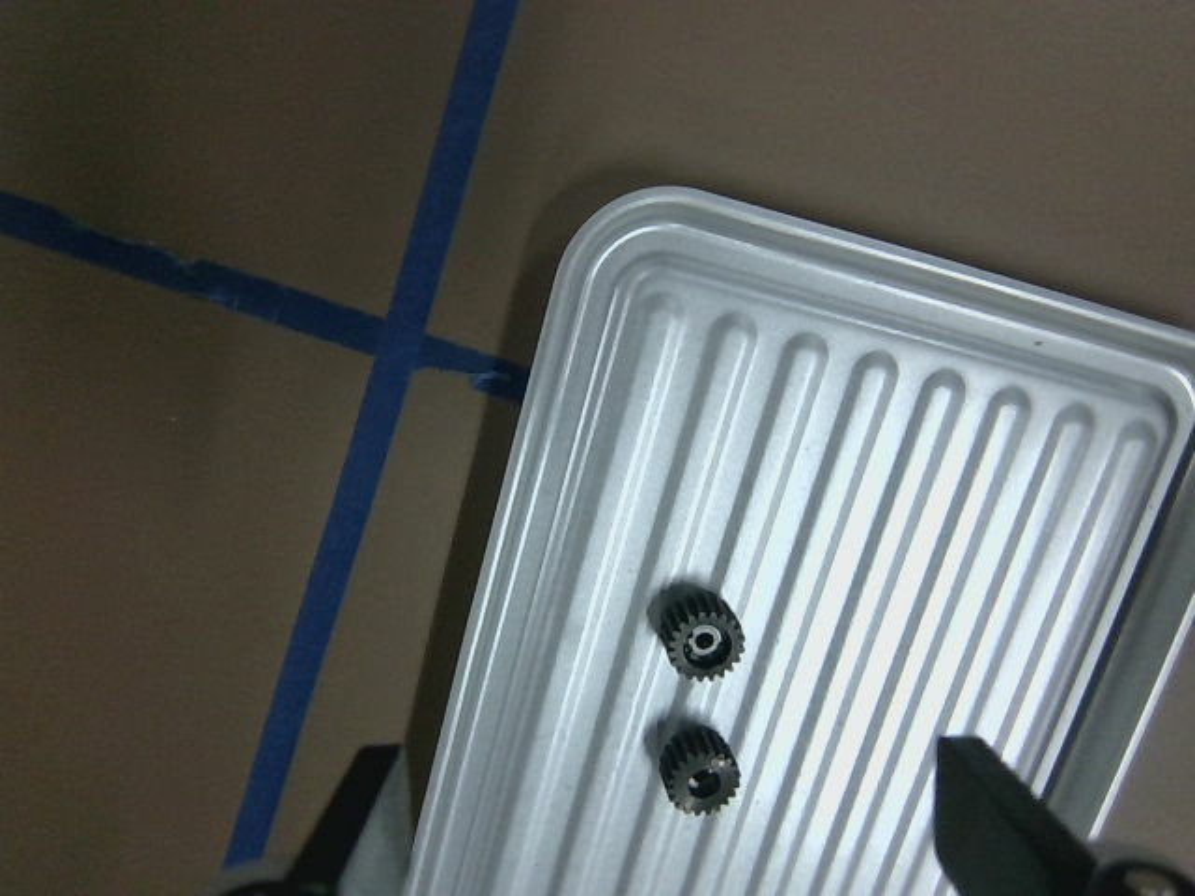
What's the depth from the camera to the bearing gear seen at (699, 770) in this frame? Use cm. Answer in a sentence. It's 24.2 cm away.
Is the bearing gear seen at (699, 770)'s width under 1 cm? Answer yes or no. No
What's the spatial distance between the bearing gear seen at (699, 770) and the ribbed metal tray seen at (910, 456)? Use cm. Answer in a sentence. I'd say 10.5 cm.
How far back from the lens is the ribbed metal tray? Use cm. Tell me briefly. Approximately 24.0 cm.
